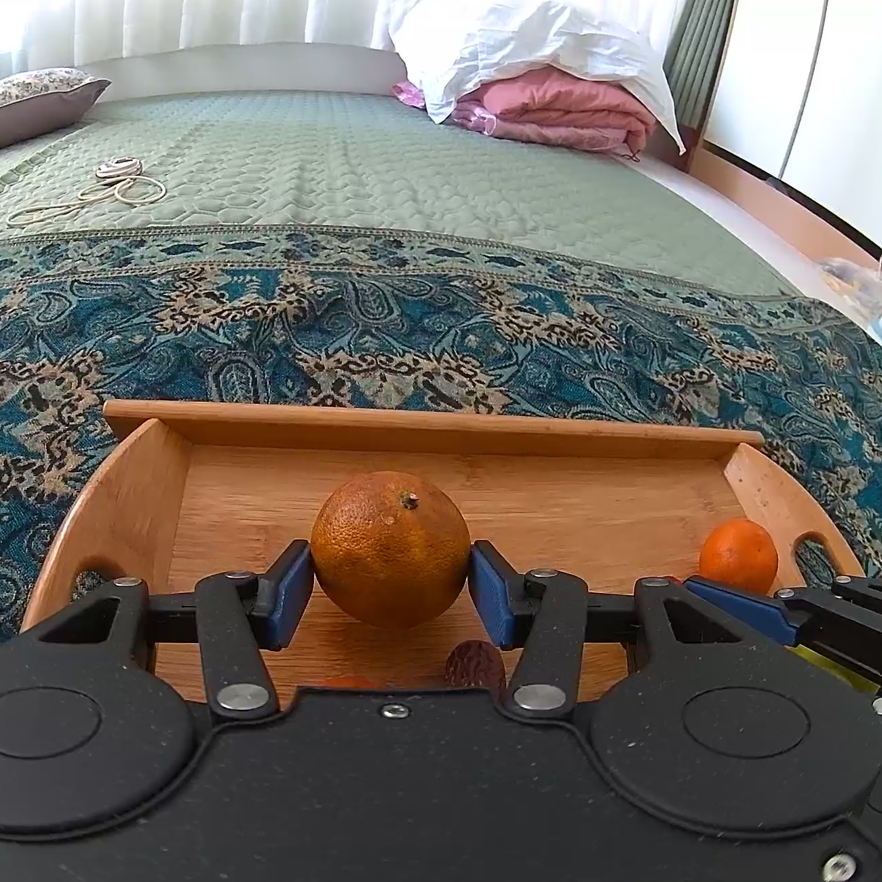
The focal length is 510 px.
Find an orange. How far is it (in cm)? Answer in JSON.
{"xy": [391, 537], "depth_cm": 13.6}
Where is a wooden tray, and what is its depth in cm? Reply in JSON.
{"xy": [202, 488], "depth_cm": 20.2}
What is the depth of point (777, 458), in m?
0.276
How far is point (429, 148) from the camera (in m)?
0.770
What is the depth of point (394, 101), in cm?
117.7
